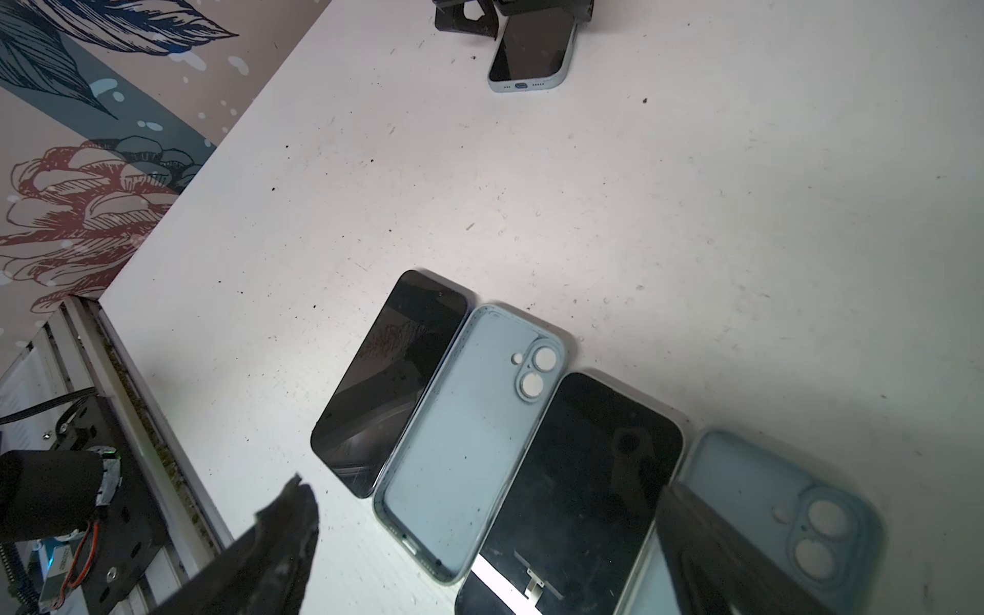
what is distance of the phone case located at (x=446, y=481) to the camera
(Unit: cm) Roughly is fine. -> 22 cm, roughly.
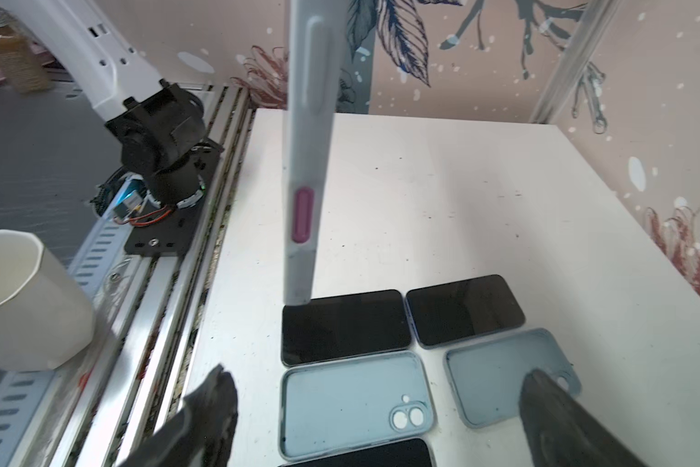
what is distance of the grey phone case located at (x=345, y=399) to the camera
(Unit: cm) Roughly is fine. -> 31 cm, roughly.
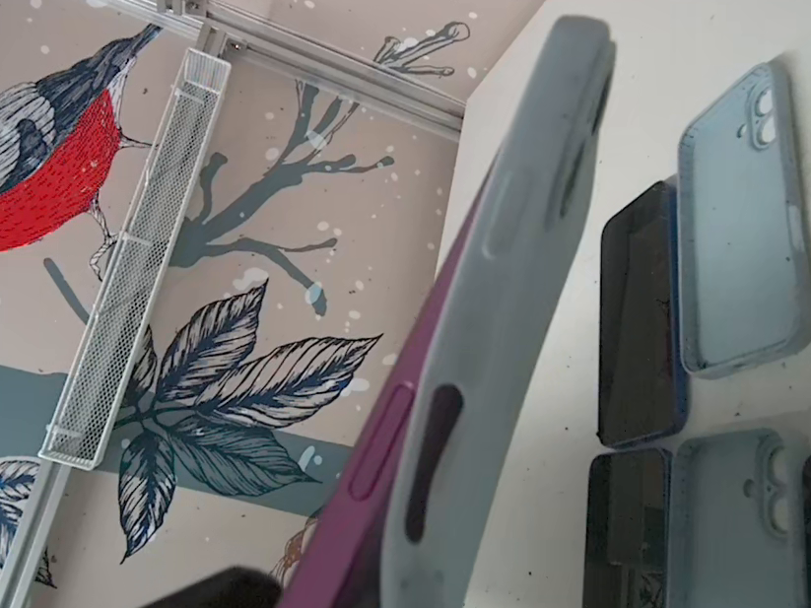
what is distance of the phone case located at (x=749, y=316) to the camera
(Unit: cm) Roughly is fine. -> 32 cm, roughly.
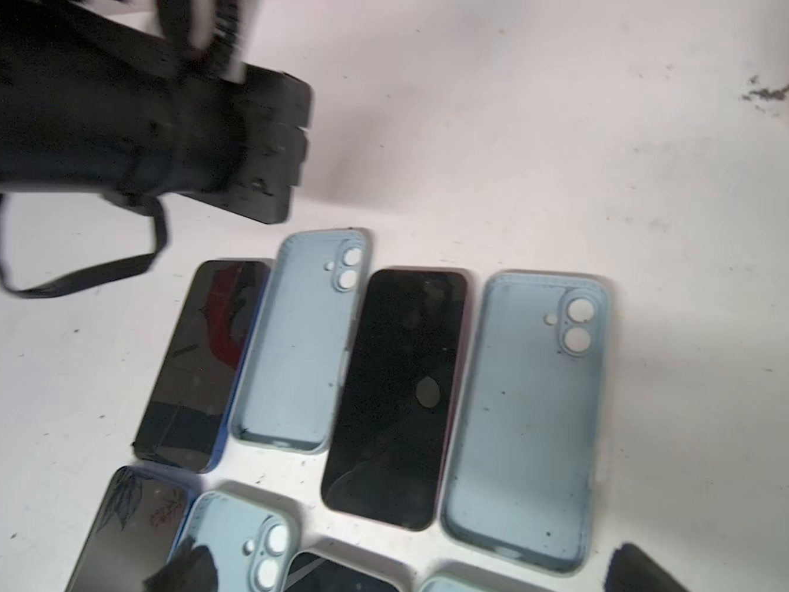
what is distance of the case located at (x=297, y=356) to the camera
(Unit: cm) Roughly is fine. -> 28 cm, roughly.
